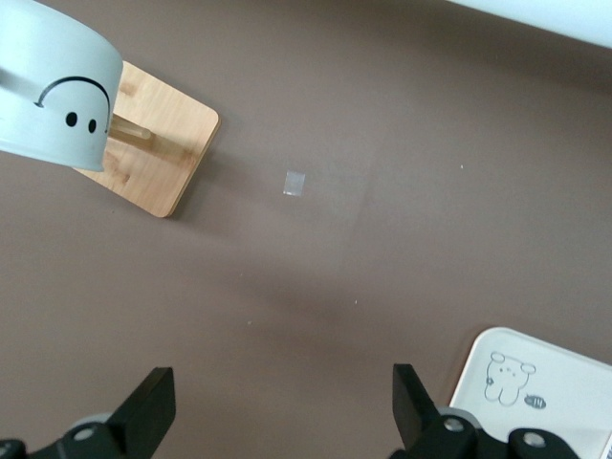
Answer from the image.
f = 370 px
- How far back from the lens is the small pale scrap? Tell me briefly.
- 485mm.
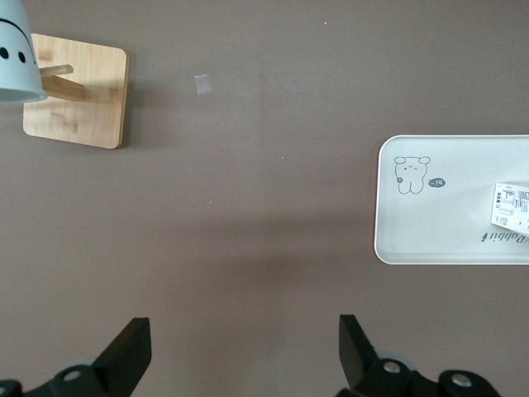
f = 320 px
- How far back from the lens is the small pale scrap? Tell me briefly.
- 517mm.
